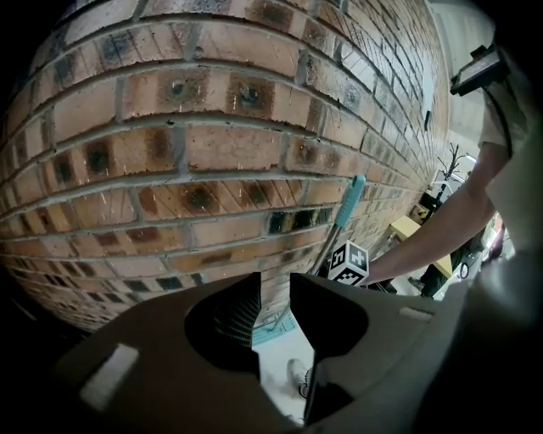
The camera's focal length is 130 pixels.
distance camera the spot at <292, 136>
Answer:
Around 15cm.
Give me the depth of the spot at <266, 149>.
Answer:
Around 15cm.
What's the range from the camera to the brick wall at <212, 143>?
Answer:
Around 12cm.
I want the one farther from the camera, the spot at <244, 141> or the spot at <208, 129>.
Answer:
The spot at <244, 141>.
